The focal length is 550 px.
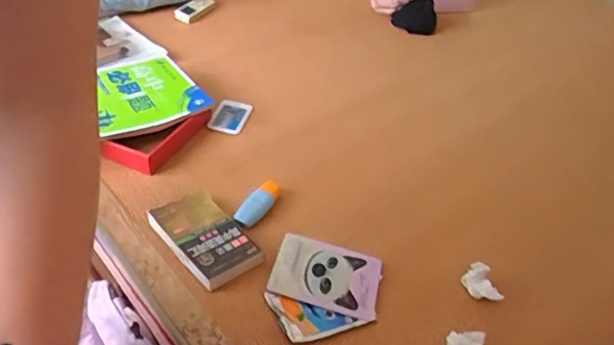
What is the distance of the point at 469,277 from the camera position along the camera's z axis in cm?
84.5

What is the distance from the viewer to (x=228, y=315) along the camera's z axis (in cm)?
75.9

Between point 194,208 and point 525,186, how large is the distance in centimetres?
122.1

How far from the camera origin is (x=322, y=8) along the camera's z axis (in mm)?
1784

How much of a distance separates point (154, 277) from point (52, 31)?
55.7 cm

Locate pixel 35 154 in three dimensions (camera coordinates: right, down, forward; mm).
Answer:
(-156, -10, 310)

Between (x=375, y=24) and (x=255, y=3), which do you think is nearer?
(x=375, y=24)

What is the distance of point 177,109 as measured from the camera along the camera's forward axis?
3.414 feet

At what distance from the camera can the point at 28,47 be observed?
29.6cm

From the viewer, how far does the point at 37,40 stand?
0.976 ft

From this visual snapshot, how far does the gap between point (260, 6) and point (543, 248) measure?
46.60 inches

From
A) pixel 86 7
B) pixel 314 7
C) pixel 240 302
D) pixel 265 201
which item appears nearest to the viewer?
pixel 86 7

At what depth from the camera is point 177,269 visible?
820 millimetres

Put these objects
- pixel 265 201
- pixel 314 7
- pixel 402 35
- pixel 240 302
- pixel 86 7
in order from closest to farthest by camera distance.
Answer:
pixel 86 7
pixel 240 302
pixel 265 201
pixel 402 35
pixel 314 7

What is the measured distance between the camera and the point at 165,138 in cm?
105.1

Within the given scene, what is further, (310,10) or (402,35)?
(310,10)

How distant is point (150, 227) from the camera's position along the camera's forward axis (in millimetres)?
866

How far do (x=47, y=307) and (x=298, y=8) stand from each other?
1.642m

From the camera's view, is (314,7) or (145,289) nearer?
(145,289)

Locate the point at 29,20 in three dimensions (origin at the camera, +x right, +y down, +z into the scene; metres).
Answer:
(-0.150, -0.082, 0.292)

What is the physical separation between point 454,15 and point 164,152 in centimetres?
89.2

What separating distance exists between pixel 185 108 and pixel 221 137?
90 mm

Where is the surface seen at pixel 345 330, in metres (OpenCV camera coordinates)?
(0.053, 0.220, 0.761)
